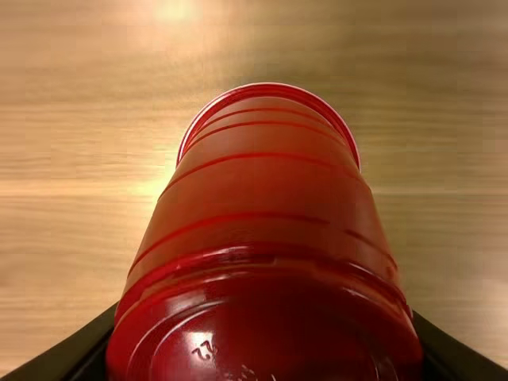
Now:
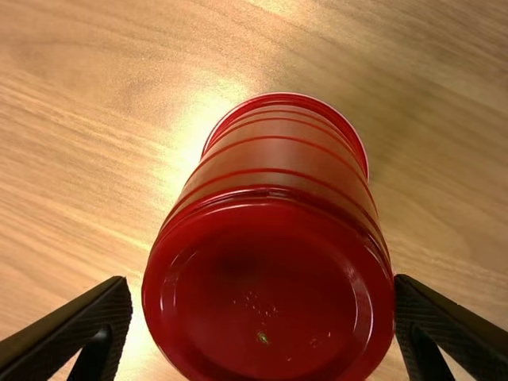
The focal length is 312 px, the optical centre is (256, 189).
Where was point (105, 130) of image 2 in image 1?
out of view
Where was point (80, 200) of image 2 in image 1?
out of view
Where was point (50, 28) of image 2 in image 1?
out of view
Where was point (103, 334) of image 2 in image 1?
on the gripper
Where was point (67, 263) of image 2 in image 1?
out of view
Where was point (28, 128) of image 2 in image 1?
out of view
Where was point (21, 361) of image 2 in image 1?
on the gripper
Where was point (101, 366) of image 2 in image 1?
on the gripper
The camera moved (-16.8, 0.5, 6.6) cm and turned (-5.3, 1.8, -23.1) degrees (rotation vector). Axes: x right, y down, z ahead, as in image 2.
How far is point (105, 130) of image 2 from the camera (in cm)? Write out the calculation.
In image 1: out of view, so can't triangulate
Depth by eye ≈ 18.0 cm
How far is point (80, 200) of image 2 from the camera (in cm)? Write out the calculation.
In image 1: out of view, so can't triangulate
Depth by eye ≈ 19.8 cm
